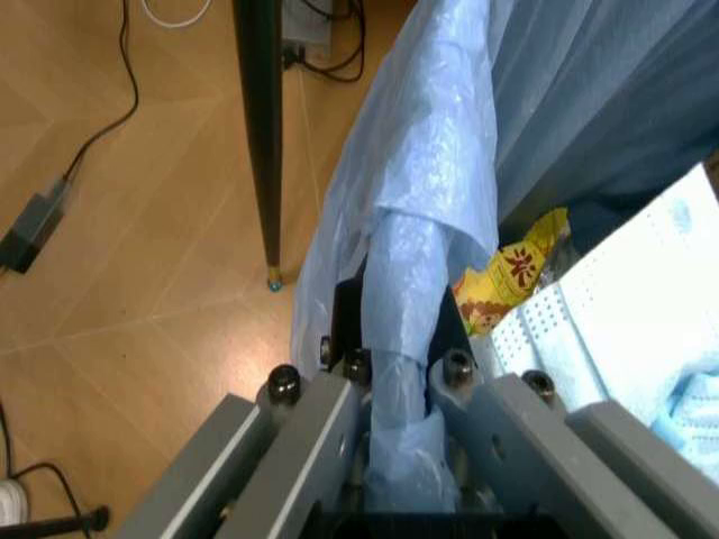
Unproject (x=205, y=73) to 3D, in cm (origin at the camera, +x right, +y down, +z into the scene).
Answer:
(-36.9, -36.2, 87.7)

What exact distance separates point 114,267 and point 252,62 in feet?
1.95

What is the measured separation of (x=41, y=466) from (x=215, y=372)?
32.9cm

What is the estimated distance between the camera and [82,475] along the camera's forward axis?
2.199 feet

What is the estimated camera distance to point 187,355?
0.73 metres

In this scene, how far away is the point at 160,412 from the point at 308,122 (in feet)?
1.89

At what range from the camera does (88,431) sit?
0.69 meters

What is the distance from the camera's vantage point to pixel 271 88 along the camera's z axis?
1.246 feet

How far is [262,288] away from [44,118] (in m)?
0.58

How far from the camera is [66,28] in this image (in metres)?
0.86

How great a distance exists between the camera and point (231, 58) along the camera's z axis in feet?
2.93

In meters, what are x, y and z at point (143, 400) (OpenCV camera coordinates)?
(-0.420, 0.190, 0.708)

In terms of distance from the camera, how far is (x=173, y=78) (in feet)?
2.84

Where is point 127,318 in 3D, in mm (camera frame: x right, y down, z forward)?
(-469, 72, 737)

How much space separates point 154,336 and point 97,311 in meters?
0.12

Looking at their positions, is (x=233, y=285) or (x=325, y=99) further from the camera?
(x=325, y=99)

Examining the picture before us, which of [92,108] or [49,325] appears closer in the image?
[49,325]

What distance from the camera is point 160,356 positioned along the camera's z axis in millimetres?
728

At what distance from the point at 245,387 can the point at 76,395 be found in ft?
1.05

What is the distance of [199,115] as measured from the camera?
852 millimetres

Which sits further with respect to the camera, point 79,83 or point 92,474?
point 79,83
